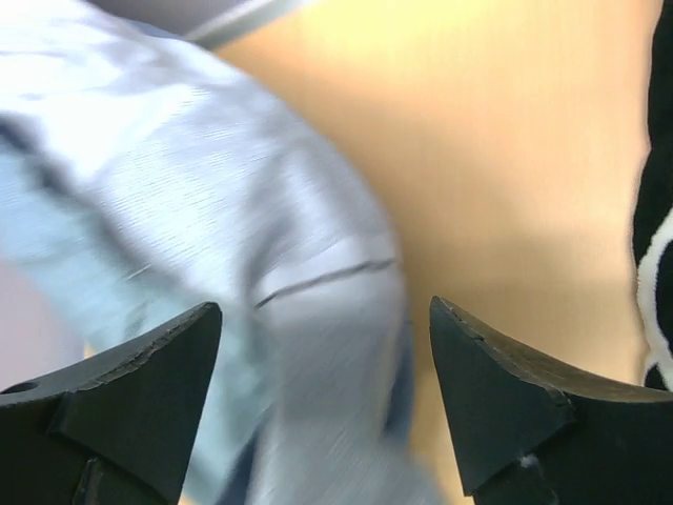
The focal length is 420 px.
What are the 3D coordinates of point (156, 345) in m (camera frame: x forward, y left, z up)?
(0.099, 0.044, -0.022)

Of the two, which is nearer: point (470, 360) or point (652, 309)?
point (470, 360)

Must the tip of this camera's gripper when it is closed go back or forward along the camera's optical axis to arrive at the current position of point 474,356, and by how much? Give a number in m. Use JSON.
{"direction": "back", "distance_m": 0.047}

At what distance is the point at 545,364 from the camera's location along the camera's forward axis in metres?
0.088

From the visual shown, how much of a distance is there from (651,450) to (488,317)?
296 mm

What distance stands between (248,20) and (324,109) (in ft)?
0.565

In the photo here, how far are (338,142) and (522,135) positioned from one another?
17.4 centimetres

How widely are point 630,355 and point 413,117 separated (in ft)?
0.814

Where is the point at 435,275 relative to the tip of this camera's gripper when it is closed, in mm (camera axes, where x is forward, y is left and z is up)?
(208, -89, 2)

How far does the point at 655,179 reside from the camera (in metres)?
0.263

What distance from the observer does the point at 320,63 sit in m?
0.430

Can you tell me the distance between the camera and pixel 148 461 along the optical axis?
0.093 meters

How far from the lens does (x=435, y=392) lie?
359 mm

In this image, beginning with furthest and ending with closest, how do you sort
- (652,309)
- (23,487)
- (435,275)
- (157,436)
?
(435,275), (652,309), (157,436), (23,487)

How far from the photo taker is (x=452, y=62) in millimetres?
348

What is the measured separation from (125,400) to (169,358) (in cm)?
2.2

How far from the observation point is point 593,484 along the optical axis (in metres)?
0.060

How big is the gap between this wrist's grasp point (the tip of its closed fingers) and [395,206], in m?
0.246

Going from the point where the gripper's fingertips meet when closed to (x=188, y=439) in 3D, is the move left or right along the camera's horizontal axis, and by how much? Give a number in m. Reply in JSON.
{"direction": "left", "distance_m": 0.037}

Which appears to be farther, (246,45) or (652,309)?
(246,45)

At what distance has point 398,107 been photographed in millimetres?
378

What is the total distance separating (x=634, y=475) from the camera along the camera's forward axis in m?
0.053

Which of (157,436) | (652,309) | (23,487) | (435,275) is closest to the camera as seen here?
(23,487)

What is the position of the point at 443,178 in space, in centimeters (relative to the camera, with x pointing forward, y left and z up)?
(35.4, -8.9, 6.6)

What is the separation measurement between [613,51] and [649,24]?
0.073 feet

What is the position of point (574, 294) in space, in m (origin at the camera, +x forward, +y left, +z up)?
(0.297, -0.170, -0.028)

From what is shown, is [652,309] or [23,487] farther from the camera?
[652,309]
